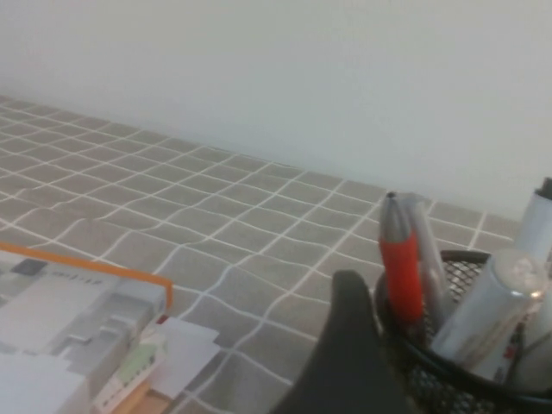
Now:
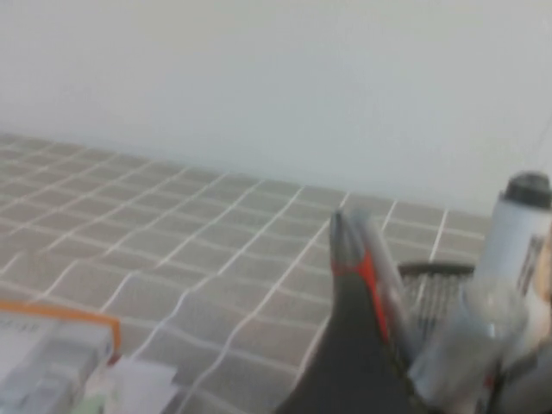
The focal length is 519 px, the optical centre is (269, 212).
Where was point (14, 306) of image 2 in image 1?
[79, 262]
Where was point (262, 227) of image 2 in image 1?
[303, 214]
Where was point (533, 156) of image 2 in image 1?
out of view
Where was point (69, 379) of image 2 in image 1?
[128, 327]
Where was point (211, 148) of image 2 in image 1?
[258, 138]
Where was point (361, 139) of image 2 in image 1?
[405, 137]
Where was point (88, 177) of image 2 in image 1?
[141, 156]
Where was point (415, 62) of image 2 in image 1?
[465, 65]
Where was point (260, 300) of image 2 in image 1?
[297, 280]
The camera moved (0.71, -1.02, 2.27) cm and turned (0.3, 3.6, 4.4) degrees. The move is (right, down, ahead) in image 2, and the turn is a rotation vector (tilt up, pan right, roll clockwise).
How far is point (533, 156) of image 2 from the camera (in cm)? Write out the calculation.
Match in image 1: out of view, so can't triangulate
Estimated depth ≈ 47.6 cm
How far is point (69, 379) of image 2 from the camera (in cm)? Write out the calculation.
Match in image 1: (128, 327)
Lens distortion: small
Corrected for the turn = (128, 327) rotated by (-0.3, -3.6, -4.4) degrees = (102, 344)
Parallax in y = 344 - 379 = -35 px
Pixels from centre = 344 - 212 = 132 px
Depth = (focal length × move down - pixels from centre × move ahead) / parallax = (519 × (-1.02) - 132 × 2.27) / (-35) = (-529.38 - 299.64) / (-35) = -829.02 / (-35) = 23.7 cm
